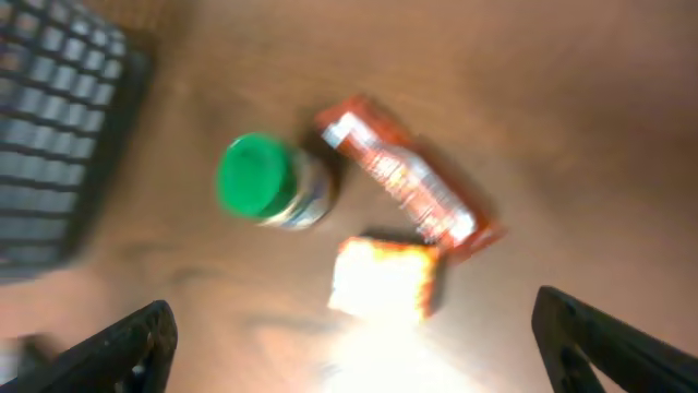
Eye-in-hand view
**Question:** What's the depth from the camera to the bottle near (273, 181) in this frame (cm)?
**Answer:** Depth: 26.2 centimeters.

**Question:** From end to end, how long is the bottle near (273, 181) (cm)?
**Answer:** It's 10.1 centimeters long.

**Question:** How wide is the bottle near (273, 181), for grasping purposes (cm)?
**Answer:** My estimate is 6.5 centimeters.

